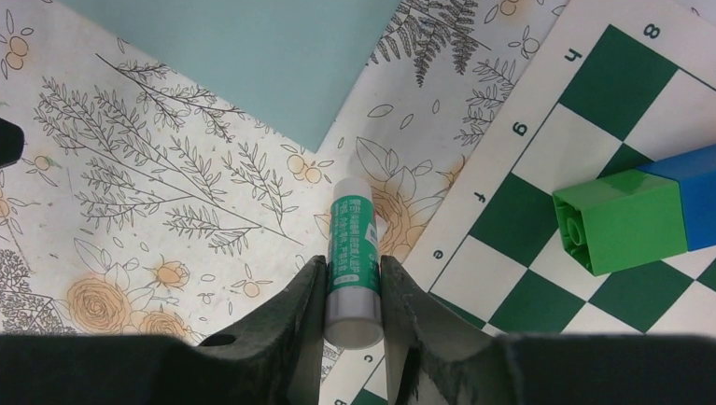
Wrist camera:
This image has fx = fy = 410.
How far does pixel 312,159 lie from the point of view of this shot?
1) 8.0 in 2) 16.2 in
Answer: 1)
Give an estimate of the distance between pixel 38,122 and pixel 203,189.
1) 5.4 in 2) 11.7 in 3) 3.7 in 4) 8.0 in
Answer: 3)
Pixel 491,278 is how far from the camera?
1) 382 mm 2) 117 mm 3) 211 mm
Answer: 3)
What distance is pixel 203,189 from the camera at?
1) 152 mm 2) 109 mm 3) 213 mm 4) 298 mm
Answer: 3)
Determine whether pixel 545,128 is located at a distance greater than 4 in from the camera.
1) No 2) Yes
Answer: 2)
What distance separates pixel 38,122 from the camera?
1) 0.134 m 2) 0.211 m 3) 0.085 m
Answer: 2)
